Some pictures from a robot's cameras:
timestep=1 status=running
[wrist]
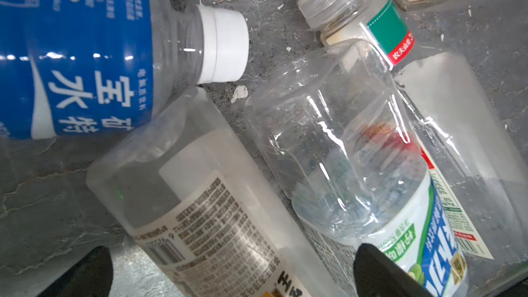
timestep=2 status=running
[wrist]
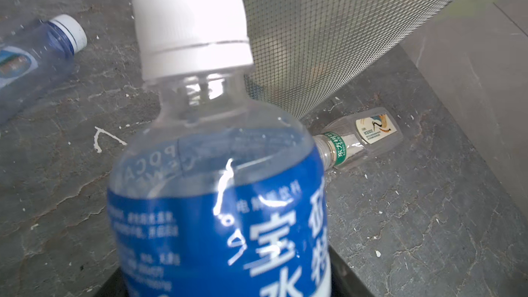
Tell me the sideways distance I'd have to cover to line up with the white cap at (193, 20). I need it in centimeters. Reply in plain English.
Best guess: 0.9 centimetres to the left.
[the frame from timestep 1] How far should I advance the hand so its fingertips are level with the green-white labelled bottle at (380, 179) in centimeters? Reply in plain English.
It's 2.9 centimetres.
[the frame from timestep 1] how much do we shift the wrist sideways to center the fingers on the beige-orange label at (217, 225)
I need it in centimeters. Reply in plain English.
Around 0.5 centimetres to the left.
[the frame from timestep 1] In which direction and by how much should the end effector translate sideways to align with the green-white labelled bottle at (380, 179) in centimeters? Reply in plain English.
6.8 centimetres to the right, roughly.
